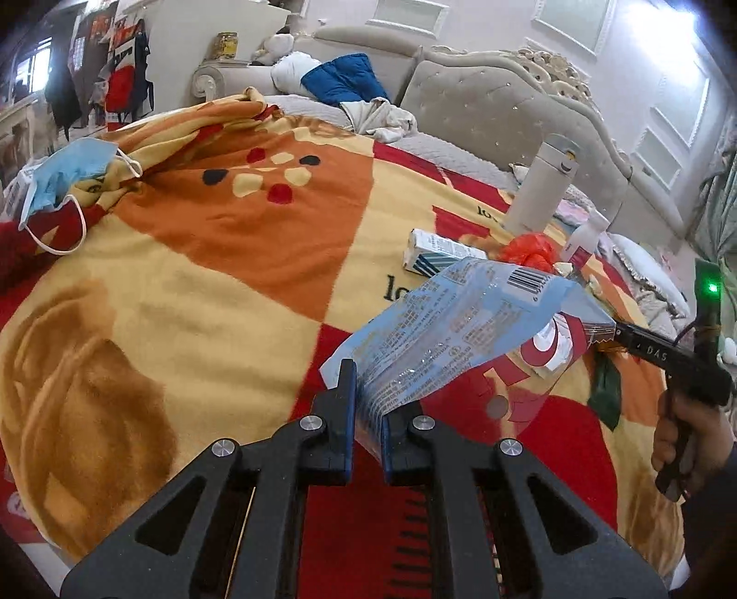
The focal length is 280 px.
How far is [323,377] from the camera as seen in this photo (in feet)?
0.480

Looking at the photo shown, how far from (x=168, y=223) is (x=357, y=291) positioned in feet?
0.562

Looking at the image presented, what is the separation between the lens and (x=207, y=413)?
119 mm

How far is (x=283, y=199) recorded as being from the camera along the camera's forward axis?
10.08 inches

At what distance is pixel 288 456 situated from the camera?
63mm

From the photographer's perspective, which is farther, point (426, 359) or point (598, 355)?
point (598, 355)

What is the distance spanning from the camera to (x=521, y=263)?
0.264m

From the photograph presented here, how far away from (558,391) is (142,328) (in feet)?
1.013

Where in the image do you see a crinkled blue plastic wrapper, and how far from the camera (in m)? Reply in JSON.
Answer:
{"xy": [460, 322], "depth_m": 0.092}

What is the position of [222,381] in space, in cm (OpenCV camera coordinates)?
(-7.5, 4.2, 13.3)

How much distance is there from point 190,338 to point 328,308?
0.092 m

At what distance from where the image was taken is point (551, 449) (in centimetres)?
15.0

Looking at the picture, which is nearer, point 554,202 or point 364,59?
point 554,202

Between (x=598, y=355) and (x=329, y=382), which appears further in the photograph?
(x=598, y=355)

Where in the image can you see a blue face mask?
(59, 174)

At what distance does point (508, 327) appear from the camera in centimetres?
8.7

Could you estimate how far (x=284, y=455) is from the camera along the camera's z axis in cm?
6.4

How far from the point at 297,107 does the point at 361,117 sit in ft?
0.987

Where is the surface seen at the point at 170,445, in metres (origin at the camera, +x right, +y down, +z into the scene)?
(-0.094, 0.070, 0.100)
